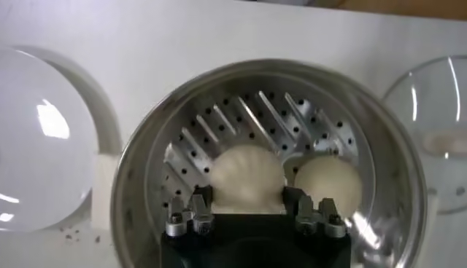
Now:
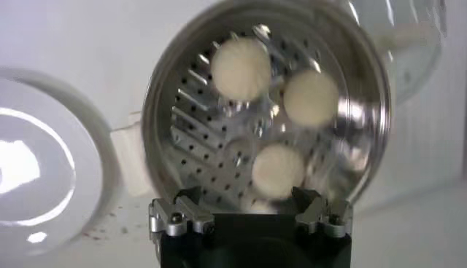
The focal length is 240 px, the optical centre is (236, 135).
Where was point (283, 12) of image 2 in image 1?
[322, 86]
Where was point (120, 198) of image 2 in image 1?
hidden
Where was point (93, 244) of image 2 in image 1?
[64, 240]
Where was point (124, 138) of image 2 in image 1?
[106, 166]
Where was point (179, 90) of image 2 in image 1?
[183, 131]
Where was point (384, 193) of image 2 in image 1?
out of view
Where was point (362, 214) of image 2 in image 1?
out of view
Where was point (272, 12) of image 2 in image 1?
[311, 82]
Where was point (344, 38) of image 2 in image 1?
[384, 138]
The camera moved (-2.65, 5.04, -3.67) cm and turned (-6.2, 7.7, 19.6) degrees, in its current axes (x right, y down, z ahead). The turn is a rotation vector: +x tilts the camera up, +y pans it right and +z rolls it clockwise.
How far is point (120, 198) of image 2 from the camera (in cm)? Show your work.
In image 1: hidden, so can't triangulate
Depth by eye ≈ 47.1 cm
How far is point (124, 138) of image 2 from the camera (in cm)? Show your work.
In image 1: (106, 166)
Lens distortion: small
Without the rotation = (106, 166) rotated by (6.2, -7.7, -19.6) degrees = (80, 192)
Parallax in y = 192 - 138 = 54 px
Pixels from centre = 192 - 135 = 57 px
Depth = (focal length × move down - pixels from centre × move ahead) / parallax = (240 × 5.04 - 57 × (-3.67)) / 54 = (1209.6 - (-209.19)) / 54 = 1418.79 / 54 = 26.3 cm
